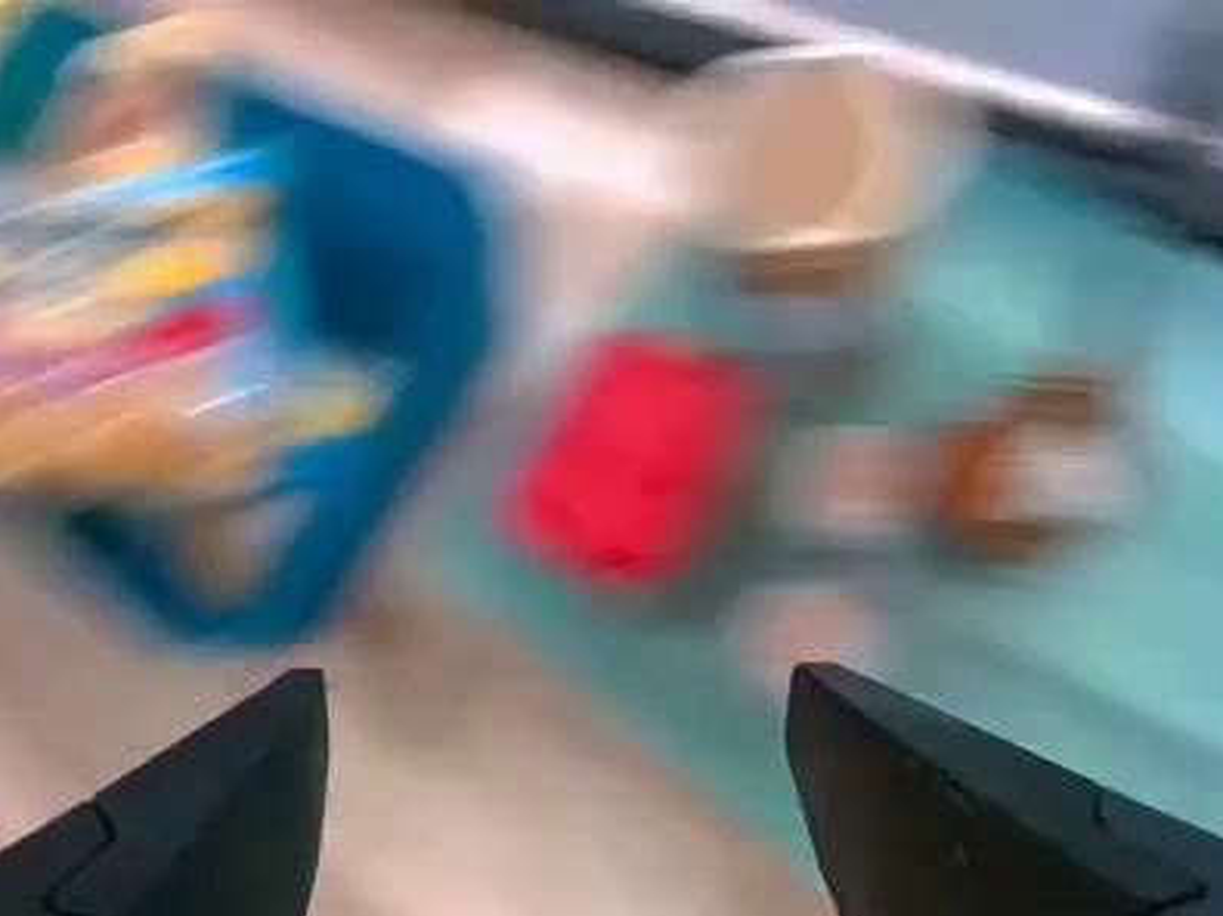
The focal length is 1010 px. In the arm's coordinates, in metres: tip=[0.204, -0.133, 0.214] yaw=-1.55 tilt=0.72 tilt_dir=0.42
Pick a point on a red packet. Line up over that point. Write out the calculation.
Red packet: at (633, 450)
Going straight down, the gripper lands at: (759, 806)
Offset right in the picture: about -0.019 m
Offset up in the picture: about 0.087 m
Picture right, in the arm's axes = (cos(yaw), sin(yaw)) = (cos(-1.55), sin(-1.55)) = (0.021, -1.000)
Picture up, in the arm's axes = (-sin(yaw), cos(yaw)) = (1.000, 0.021)
Move = offset right * picture right + offset up * picture up = -0.019 * (0.021, -1.000) + 0.087 * (1.000, 0.021) = (0.087, 0.021) m
Target = tip + move = (0.204, -0.133) + (0.087, 0.021) = (0.291, -0.112) m
Distance to move = sqrt(0.087^2 + 0.021^2) = 0.089 m
Lined up already (within 0.02 m)? 0.089 >= 0.02, so no
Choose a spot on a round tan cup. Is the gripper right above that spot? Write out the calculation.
Round tan cup: at (818, 156)
Going straight down, the gripper lands at: (759, 806)
Offset right in the picture: about 0.034 m
Offset up in the picture: about 0.146 m
Picture right, in the arm's axes = (cos(yaw), sin(yaw)) = (cos(-1.55), sin(-1.55)) = (0.021, -1.000)
Picture up, in the arm's axes = (-sin(yaw), cos(yaw)) = (1.000, 0.021)
Move = offset right * picture right + offset up * picture up = 0.034 * (0.021, -1.000) + 0.146 * (1.000, 0.021) = (0.147, -0.031) m
Target = tip + move = (0.204, -0.133) + (0.147, -0.031) = (0.351, -0.164) m
Distance to move = sqrt(0.147^2 + (-0.031)^2) = 0.150 m
Lined up (within 0.02 m)? 0.150 >= 0.02, so no
